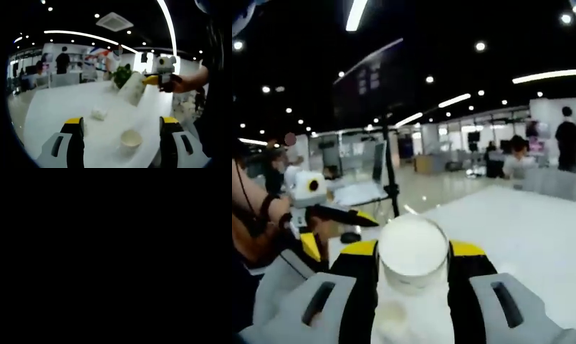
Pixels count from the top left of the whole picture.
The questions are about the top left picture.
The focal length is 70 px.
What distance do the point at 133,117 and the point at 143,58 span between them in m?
2.175

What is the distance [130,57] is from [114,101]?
18.405ft

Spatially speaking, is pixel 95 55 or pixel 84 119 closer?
pixel 84 119

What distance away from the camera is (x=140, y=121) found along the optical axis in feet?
1.385

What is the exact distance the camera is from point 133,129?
350mm

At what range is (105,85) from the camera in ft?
3.737

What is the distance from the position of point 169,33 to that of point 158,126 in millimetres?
3642

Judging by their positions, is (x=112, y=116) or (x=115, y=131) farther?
(x=112, y=116)

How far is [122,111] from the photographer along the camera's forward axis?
528mm

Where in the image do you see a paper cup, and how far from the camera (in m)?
(131,139), 0.201 m

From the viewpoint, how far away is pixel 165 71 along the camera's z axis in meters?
0.243

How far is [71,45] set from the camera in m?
3.582

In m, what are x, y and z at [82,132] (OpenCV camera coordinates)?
(-0.050, 0.063, 0.078)

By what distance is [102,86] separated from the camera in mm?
1071

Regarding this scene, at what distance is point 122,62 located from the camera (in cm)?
608.5

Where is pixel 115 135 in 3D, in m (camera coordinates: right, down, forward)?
(-0.020, 0.239, 0.303)

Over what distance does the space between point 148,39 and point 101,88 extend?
398.2 centimetres
